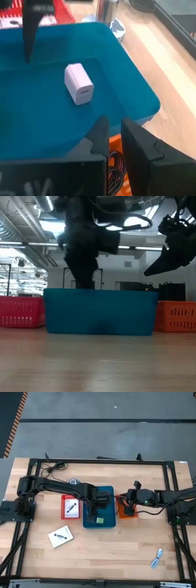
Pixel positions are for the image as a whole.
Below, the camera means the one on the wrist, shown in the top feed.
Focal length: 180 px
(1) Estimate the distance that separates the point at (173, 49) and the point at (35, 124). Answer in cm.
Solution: 33.1 cm
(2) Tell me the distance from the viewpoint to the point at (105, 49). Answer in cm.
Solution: 30.5 cm
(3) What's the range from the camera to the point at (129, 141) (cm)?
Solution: 8.4 cm
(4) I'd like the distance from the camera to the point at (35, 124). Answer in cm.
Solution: 24.0 cm
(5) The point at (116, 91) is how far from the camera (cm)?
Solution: 29.1 cm
